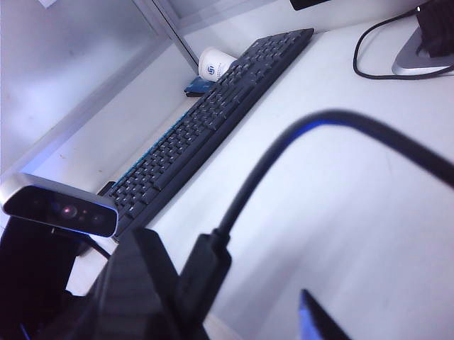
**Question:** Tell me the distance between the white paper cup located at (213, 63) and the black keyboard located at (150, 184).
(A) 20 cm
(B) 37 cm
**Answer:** (B) 37 cm

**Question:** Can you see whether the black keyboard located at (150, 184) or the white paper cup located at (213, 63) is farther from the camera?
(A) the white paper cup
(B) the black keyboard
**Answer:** (A) the white paper cup

